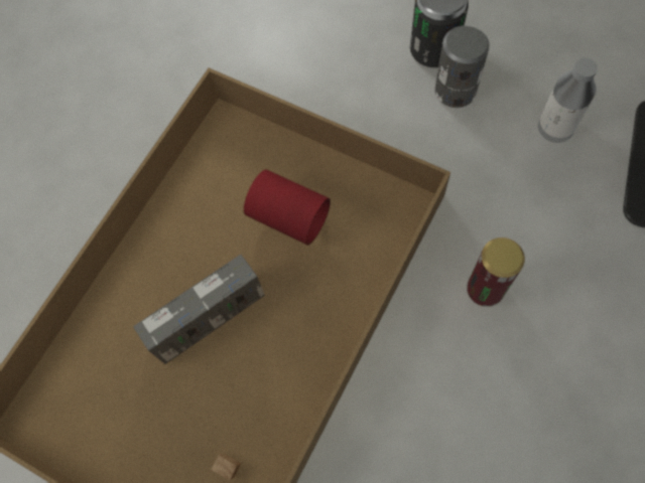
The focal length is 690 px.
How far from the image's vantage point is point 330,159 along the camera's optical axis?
1059mm

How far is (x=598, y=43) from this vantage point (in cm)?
112.1

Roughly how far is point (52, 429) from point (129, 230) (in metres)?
0.297

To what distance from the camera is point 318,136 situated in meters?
1.053

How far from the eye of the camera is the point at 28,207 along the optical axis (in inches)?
41.52

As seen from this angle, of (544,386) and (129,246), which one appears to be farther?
(129,246)

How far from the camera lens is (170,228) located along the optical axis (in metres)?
1.027

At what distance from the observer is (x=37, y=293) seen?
1.001m

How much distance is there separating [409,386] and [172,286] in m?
0.364

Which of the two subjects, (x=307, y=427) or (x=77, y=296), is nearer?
(x=307, y=427)

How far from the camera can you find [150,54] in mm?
1153

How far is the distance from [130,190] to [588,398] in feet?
2.259

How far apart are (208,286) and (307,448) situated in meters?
0.242

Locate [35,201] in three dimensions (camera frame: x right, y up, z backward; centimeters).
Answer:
(-44.0, 6.1, -105.8)

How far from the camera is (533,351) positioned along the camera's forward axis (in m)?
0.937

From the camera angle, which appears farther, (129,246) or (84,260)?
(129,246)

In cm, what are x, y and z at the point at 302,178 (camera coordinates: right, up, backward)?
(-3.0, 9.6, -104.9)
